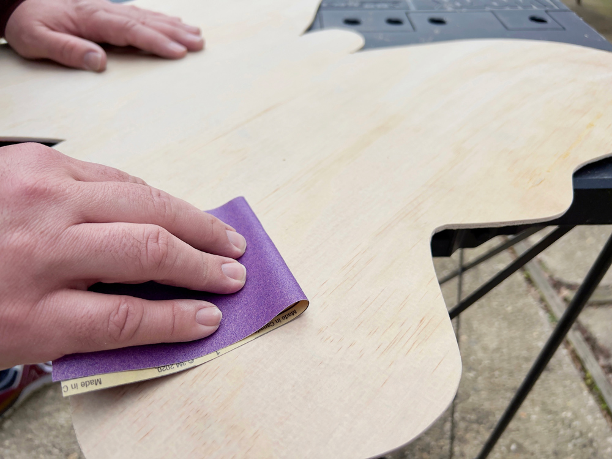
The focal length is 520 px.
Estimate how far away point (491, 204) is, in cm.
28.0
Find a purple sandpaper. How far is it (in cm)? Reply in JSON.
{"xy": [235, 306], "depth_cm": 23.6}
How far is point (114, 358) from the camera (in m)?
0.21
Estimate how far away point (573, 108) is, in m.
0.34
